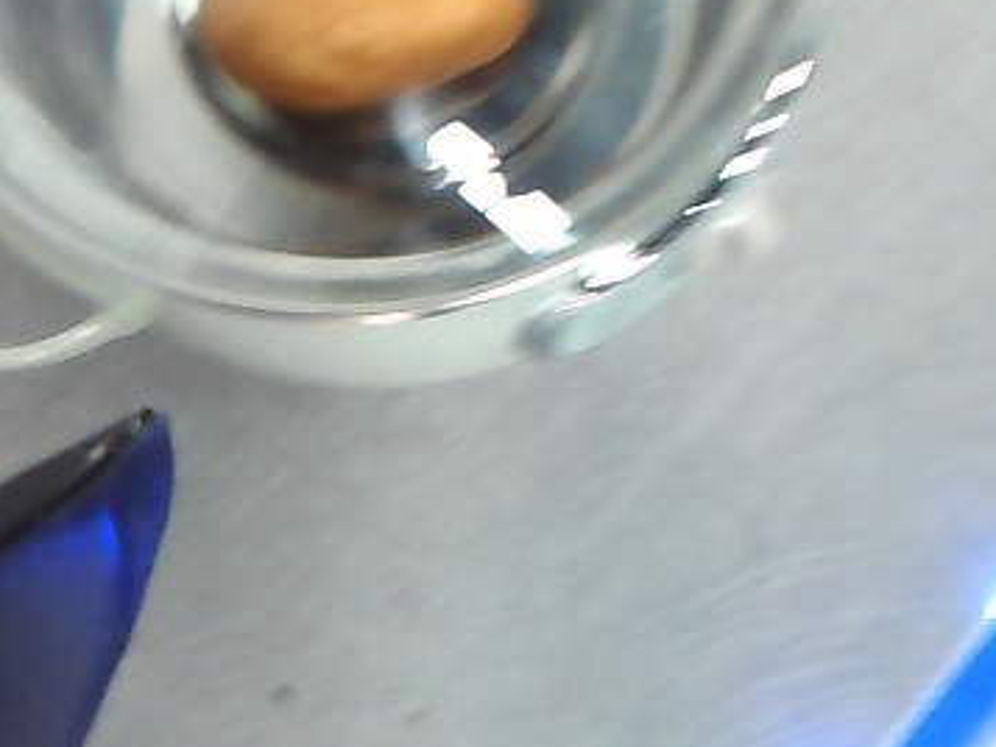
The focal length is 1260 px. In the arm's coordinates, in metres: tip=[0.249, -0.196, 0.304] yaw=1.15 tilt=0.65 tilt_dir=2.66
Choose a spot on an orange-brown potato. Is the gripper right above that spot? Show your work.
Orange-brown potato: at (361, 6)
Spot straight below the gripper: (557, 532)
Error right in the image: about -0.057 m
Error up in the image: about 0.137 m
Image right, in the arm's axes = (cos(yaw), sin(yaw)) = (cos(1.15), sin(1.15)) = (0.408, 0.913)
Image up, in the arm's axes = (-sin(yaw), cos(yaw)) = (-0.913, 0.408)
Move = error right * image right + error up * image up = -0.057 * (0.408, 0.913) + 0.137 * (-0.913, 0.408) = (-0.148, 0.004) m
Goal = tip + move = (0.249, -0.196) + (-0.148, 0.004) = (0.101, -0.192) m
Distance to move = sqrt((-0.148)^2 + 0.004^2) = 0.148 m
Lined up (within 0.02 m)? 0.148 >= 0.02, so no
